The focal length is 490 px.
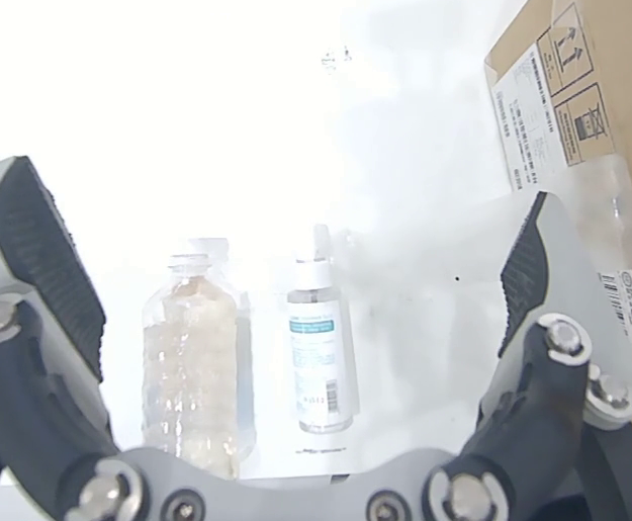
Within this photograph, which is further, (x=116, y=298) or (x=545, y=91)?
(x=116, y=298)

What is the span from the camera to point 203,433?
0.388 metres

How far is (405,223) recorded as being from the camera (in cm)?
37.0

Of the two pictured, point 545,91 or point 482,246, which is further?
point 482,246

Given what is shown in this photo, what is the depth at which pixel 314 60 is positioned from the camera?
363 mm

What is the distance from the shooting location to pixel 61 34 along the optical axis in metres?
0.374

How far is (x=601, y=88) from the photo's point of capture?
0.638ft

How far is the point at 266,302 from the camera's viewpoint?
384 mm

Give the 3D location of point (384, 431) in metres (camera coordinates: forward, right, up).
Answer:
(0.384, 0.050, -0.124)

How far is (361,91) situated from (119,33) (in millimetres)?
209

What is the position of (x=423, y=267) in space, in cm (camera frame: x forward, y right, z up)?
(37.2, 8.0, -0.5)

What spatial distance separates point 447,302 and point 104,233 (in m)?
0.275

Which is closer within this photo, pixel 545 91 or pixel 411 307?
pixel 545 91

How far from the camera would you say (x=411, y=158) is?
365mm

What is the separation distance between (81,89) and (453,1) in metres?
0.313

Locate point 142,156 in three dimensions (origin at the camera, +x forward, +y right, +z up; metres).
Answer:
(0.380, -0.142, 0.084)

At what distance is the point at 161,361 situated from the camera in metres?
0.377

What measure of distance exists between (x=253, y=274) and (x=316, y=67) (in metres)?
0.170

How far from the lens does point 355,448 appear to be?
1.270ft

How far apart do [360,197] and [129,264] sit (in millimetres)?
193

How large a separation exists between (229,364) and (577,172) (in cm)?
27.6
